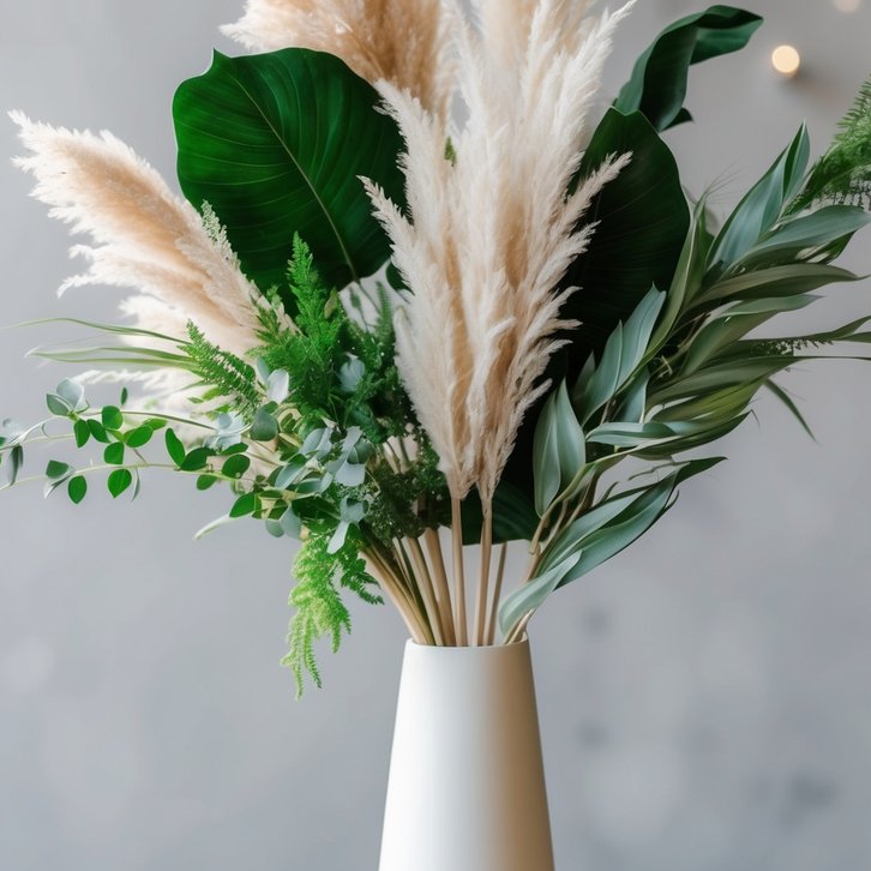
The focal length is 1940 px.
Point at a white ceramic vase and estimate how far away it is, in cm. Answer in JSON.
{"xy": [466, 866], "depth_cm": 112.6}
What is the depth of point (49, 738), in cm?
173.4
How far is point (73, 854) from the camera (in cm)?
172.5
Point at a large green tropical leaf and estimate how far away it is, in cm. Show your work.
Location: (606, 277)
Opposite edges: (498, 540), (659, 137)
Apparent size = √((659 − 498)² + (540 − 137)²) = 434 px
Actual size ≈ 26.9 cm
Depth = focal length × actual size / apparent size = 1940 × 26.9 / 434 = 120.2 cm
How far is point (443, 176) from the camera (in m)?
1.140
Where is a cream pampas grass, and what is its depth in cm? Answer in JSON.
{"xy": [510, 121], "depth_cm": 115.9}
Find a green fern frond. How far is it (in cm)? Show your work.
Location: (308, 340)
Opposite edges: (298, 236), (313, 421)
Apparent size = √((313 − 298)² + (421 − 236)²) = 186 px
Actual size ≈ 11.0 cm
Depth = focal length × actual size / apparent size = 1940 × 11.0 / 186 = 114.7 cm
